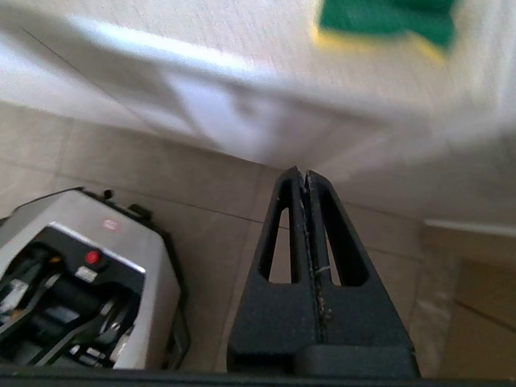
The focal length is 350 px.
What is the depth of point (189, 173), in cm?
105.5
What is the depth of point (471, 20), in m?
0.253
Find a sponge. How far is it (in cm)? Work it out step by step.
Position in the image: (387, 22)
Opposite edges: (313, 30), (454, 30)
Apparent size = 454 - 313 = 141 px
Actual size ≈ 10.6 cm
Distance from the camera = focal length · actual size / apparent size = 350 · 10.6 / 141 = 26.3 cm
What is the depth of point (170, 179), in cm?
104.9
